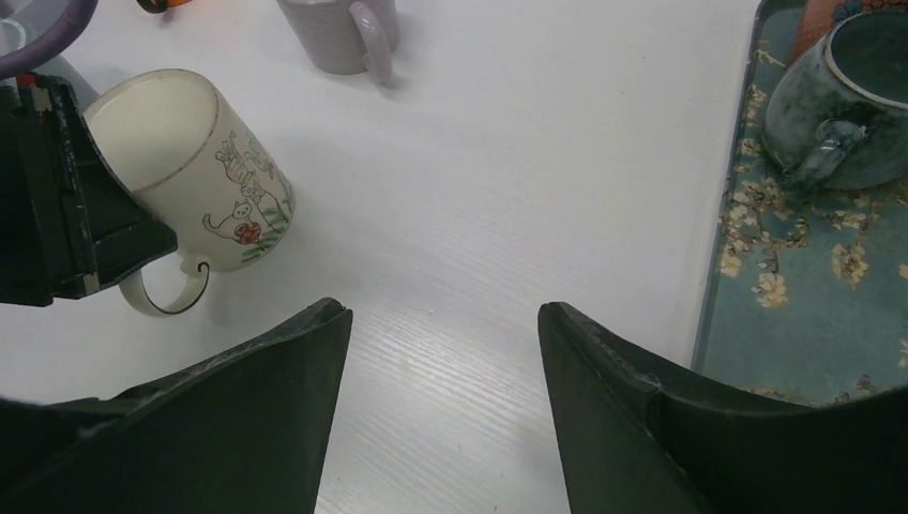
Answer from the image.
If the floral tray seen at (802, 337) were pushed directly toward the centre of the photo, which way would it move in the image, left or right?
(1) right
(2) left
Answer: 2
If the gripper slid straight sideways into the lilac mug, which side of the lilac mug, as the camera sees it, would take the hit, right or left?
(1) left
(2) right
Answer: 2
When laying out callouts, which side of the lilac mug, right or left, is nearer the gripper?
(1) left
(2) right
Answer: 2
